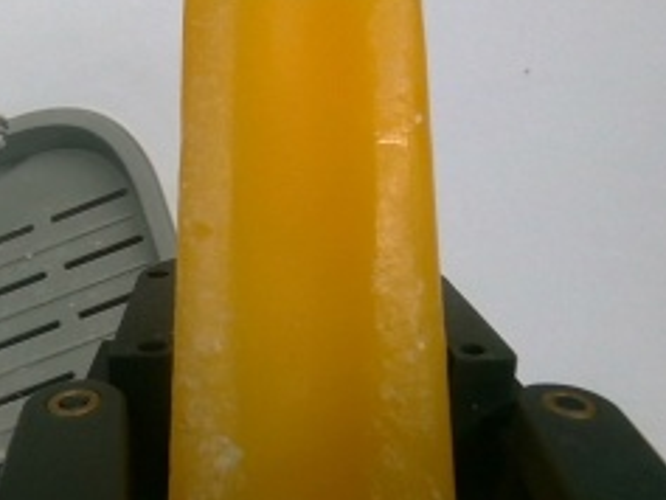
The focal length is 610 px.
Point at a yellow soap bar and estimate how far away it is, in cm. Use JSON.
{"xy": [310, 484], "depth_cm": 7.0}
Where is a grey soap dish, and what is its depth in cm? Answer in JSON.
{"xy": [12, 226], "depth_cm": 19.0}
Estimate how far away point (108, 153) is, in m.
0.19
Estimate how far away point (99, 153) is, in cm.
19.0
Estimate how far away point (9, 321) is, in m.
0.18
